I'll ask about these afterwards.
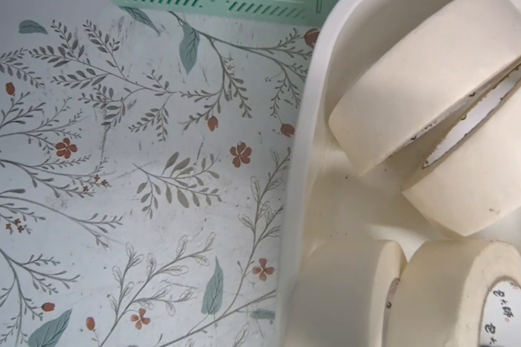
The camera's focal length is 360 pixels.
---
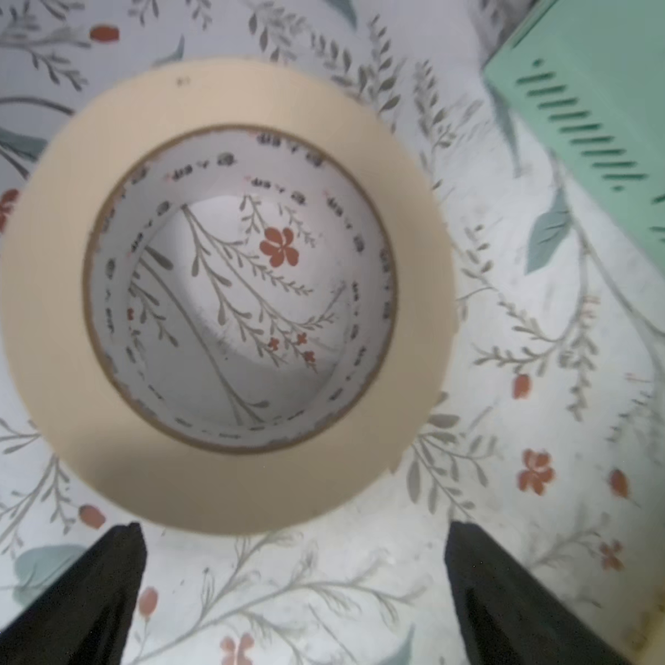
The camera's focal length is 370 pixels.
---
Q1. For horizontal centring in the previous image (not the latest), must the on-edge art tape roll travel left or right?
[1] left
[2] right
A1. 1

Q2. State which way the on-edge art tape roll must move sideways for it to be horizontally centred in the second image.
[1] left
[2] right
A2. 2

